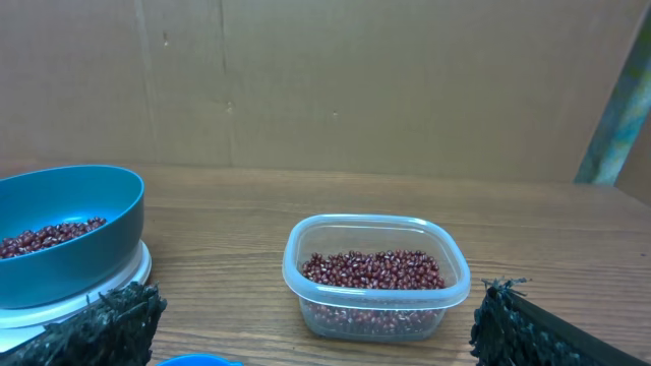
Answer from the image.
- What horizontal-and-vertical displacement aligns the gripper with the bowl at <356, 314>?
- right 1.0 in, then down 5.3 in
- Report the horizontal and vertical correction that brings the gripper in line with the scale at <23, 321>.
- left 9.4 in, then down 5.4 in
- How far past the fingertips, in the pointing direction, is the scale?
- approximately 4.6 in
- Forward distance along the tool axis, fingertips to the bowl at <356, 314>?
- approximately 4.9 in
